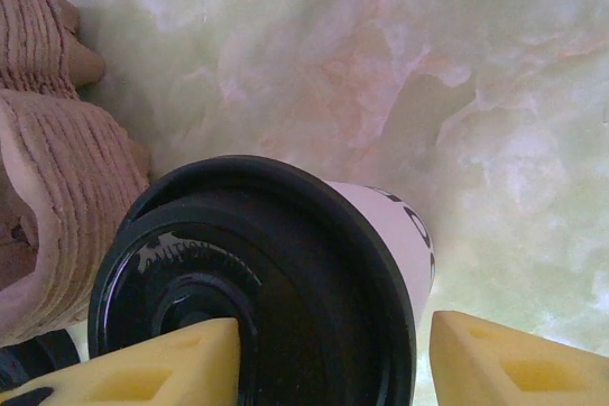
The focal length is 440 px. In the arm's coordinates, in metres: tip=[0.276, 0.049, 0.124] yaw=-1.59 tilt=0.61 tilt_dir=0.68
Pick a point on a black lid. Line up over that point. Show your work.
Black lid: at (292, 266)
Spot straight below the gripper: (335, 335)
Offset right in the picture ≈ -0.004 m
Offset up in the picture ≈ 0.017 m
Picture right, in the arm's axes = (cos(yaw), sin(yaw)) = (cos(-1.59), sin(-1.59)) = (-0.019, -1.000)
Picture up, in the arm's axes = (-sin(yaw), cos(yaw)) = (1.000, -0.019)
Move = offset right × picture right + offset up × picture up = -0.004 × (-0.019, -1.000) + 0.017 × (1.000, -0.019) = (0.017, 0.004) m
New position = tip + move = (0.276, 0.049) + (0.017, 0.004) = (0.293, 0.053) m
Length of the move = √(0.017² + 0.004²) = 0.017 m
Lined up before moving (within 0.02 m)? 0.017 < 0.02, so yes
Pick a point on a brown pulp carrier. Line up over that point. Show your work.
Brown pulp carrier: at (21, 186)
Spot straight below the gripper: (335, 335)
Offset right in the picture ≈ -0.140 m
Offset up in the picture ≈ 0.033 m
Picture right, in the arm's axes = (cos(yaw), sin(yaw)) = (cos(-1.59), sin(-1.59)) = (-0.019, -1.000)
Picture up, in the arm's axes = (-sin(yaw), cos(yaw)) = (1.000, -0.019)
Move = offset right × picture right + offset up × picture up = -0.140 × (-0.019, -1.000) + 0.033 × (1.000, -0.019) = (0.036, 0.139) m
New position = tip + move = (0.276, 0.049) + (0.036, 0.139) = (0.312, 0.188) m
Length of the move = √(0.036² + 0.139²) = 0.144 m
Lined up before moving (within 0.02 m)? 0.144 ≥ 0.02, so no
